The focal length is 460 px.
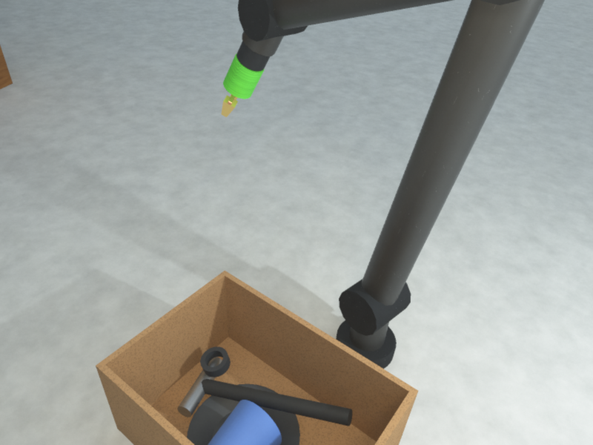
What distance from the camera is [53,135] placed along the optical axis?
1550mm

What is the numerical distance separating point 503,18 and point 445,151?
16.1cm

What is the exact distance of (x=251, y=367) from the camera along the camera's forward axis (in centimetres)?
86.4

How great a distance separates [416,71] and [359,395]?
189.4 cm

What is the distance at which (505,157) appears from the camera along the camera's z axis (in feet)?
5.21

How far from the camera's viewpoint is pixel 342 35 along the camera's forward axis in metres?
2.69

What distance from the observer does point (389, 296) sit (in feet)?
2.53

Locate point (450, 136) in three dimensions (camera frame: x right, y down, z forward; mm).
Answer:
(186, -103, 557)

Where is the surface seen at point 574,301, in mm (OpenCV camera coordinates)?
(631, 180, 1050)

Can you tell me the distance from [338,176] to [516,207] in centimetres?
52.7

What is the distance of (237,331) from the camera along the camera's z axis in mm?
884

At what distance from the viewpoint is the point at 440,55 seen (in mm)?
2488

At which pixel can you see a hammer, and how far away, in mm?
(260, 399), 744 mm

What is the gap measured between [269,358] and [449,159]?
494 mm

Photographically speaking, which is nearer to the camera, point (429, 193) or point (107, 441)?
point (429, 193)

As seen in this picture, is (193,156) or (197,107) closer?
(193,156)

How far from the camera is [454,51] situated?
1.696ft

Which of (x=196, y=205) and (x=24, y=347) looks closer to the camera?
(x=24, y=347)
